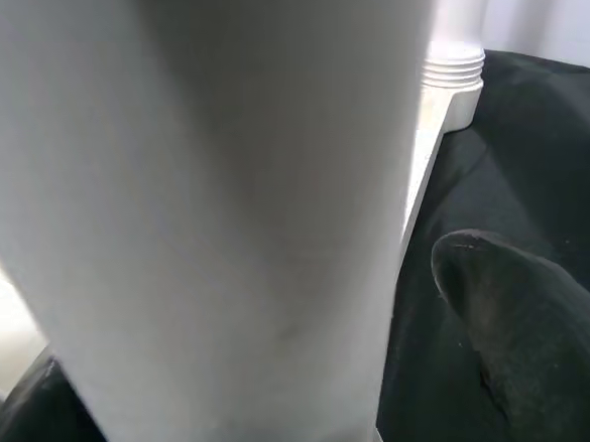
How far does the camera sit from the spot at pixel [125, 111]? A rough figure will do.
6 cm
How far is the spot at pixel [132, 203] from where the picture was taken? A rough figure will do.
7 cm
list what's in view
big blurry grey-white surface, white ridged plastic part, dark fabric, dark rounded-tip object
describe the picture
A large, blurry grey-white surface fills the left and middle of the view, with a white ridged plastic part and dark fabric behind it and a dark rounded-tip object at lower right.
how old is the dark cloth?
Can't tell the cloth's age from a photo.
